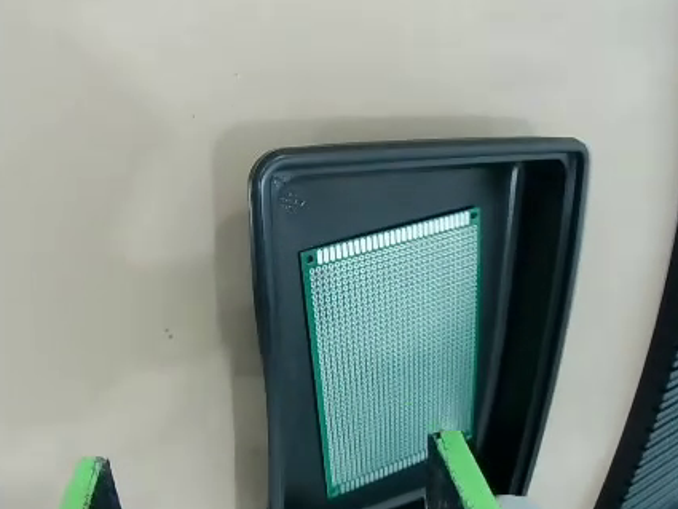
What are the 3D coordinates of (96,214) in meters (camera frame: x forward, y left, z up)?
(0.161, 0.072, 0.012)

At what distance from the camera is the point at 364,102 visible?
19.2cm

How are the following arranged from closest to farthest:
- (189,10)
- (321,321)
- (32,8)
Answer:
(32,8), (189,10), (321,321)

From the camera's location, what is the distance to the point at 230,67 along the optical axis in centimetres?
16.7

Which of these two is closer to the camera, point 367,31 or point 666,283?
point 367,31

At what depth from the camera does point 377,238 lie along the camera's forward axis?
0.683 feet

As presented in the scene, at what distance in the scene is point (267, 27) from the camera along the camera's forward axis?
0.169 metres

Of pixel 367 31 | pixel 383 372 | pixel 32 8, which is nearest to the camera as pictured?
pixel 32 8

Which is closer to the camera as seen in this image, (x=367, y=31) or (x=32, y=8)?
(x=32, y=8)

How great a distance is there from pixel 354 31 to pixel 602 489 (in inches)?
14.22

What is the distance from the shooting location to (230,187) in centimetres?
17.8

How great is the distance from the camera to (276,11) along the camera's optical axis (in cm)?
16.8

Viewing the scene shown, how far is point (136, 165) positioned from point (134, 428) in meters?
0.091

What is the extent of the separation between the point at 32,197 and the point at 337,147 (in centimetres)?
8.9

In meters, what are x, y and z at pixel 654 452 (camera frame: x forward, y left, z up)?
(0.353, -0.229, -0.136)

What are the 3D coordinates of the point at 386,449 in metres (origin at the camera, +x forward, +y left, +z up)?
(0.244, -0.022, -0.085)

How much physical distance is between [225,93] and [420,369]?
5.39 inches

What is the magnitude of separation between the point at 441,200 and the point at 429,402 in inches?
3.53

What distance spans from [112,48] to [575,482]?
1.195 ft

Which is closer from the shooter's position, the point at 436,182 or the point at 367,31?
the point at 367,31

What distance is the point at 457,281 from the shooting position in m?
0.232

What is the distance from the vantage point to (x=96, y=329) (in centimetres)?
17.0

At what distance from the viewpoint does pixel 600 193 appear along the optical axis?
10.44 inches
